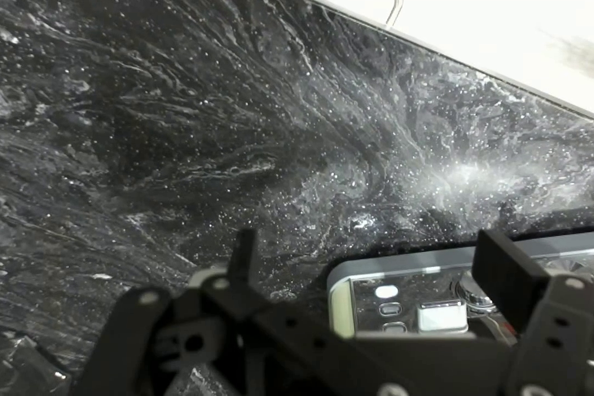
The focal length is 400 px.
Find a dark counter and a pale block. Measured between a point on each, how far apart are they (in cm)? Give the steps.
Dark counter: at (181, 138), depth ≈ 29.3 cm
Pale block: at (442, 317), depth ≈ 27.6 cm
Offset across the image ≈ 22.1 cm
Depth offset = 29.3 − 27.6 = 1.7 cm
Distance = √(offset across the image² + depth offset²) = √(22.1² + 1.7²) = 22.2 cm
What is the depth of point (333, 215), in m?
0.32
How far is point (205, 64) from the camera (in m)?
0.26
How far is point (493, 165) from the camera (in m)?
0.29
